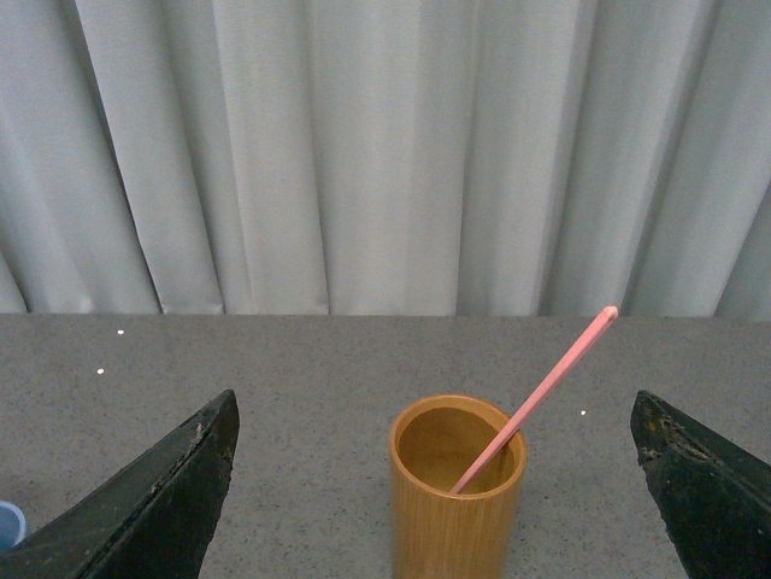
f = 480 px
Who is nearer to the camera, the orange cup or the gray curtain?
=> the orange cup
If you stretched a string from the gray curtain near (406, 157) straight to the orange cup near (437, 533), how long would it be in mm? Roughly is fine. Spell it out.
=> three hundred ninety-two millimetres
